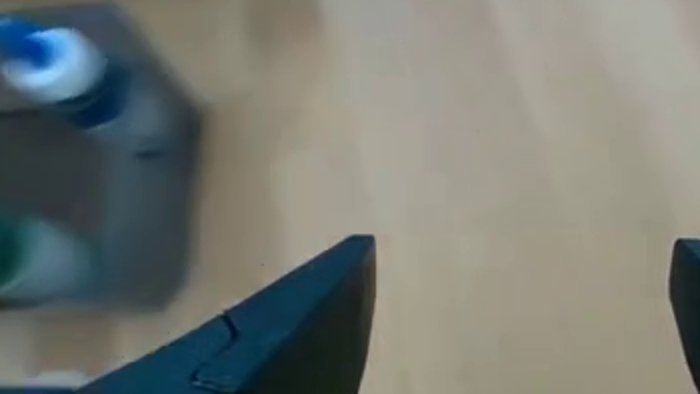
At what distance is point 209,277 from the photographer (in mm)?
350

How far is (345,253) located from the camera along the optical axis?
3.91 inches

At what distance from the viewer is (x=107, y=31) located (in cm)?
31.4

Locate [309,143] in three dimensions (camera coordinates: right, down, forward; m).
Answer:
(-0.021, -0.030, 0.357)

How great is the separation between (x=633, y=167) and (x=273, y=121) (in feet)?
0.638

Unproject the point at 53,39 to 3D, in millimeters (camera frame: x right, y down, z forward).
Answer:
(-121, -66, 288)

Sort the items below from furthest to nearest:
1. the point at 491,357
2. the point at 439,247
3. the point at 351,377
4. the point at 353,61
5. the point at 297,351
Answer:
the point at 353,61 > the point at 439,247 > the point at 491,357 > the point at 351,377 > the point at 297,351

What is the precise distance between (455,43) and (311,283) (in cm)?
28.7

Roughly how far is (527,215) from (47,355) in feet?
0.828

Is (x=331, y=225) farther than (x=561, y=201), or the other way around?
(x=331, y=225)

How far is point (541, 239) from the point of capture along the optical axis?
306mm

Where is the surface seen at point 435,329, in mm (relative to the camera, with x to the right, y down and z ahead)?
(41, 62, 309)

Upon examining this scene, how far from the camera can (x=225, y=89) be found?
15.10 inches

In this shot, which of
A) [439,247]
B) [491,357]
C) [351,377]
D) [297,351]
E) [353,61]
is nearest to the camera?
[297,351]

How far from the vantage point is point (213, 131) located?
14.85 inches

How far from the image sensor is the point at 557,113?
323 millimetres

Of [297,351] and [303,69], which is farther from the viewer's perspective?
[303,69]

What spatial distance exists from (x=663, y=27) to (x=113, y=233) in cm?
28.5

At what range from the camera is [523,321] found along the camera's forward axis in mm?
298

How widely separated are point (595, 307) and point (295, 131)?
18.2 centimetres

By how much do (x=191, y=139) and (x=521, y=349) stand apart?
8.03 inches

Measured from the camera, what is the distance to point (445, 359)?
0.303m

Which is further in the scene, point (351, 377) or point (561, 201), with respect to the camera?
point (561, 201)
